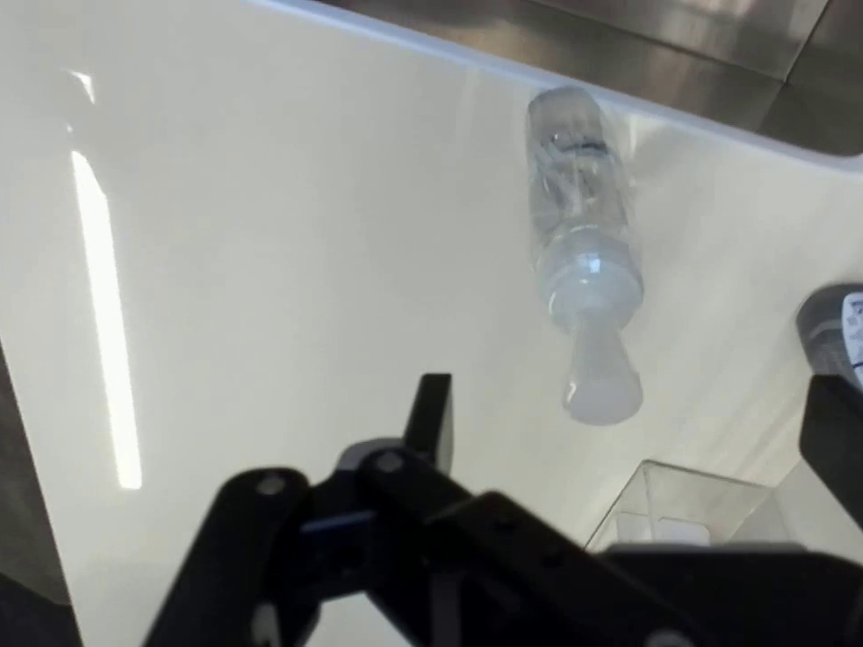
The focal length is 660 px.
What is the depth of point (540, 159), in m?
0.30
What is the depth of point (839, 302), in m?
0.39
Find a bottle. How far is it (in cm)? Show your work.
Pixel: (589, 277)
Opposite edges: (534, 263), (631, 249)
Size in pixels = √((631 - 534)² + (263 - 249)²) = 98 px
Real size ≈ 3.8 cm
Depth = focal length × real size / size in pixels = 660 × 3.8 / 98 = 25.6 cm
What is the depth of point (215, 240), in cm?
41.0
